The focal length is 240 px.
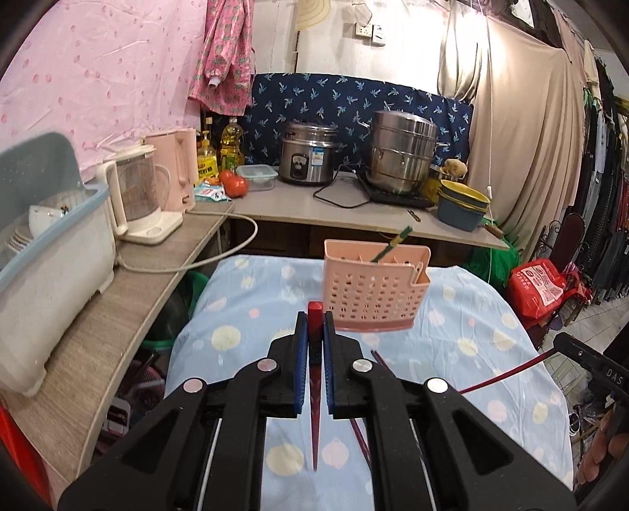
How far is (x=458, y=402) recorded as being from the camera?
0.160 feet

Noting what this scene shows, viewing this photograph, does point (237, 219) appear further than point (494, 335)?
Yes

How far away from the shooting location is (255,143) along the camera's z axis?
1173 millimetres

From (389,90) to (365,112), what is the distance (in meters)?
0.18

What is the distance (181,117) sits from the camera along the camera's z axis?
33.11 inches

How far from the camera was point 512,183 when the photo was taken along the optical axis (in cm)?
96.0

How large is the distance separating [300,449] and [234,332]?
22.2cm

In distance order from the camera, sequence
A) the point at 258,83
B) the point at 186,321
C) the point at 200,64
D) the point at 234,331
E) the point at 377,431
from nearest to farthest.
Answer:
1. the point at 377,431
2. the point at 234,331
3. the point at 186,321
4. the point at 200,64
5. the point at 258,83

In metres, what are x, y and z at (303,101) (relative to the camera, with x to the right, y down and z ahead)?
(-0.057, -0.755, 1.016)

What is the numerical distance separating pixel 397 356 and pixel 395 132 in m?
0.76

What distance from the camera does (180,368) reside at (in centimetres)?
31.1

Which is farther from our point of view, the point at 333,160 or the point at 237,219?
the point at 333,160

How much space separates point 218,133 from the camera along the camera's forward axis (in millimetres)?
1078

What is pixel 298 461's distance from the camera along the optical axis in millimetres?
216

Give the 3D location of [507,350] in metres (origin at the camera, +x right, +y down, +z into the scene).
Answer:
(0.400, 0.197, 0.355)

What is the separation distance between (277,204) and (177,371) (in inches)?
24.20

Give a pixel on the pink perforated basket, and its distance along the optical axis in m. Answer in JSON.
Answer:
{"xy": [374, 295], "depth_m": 0.376}

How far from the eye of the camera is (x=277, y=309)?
0.44 m
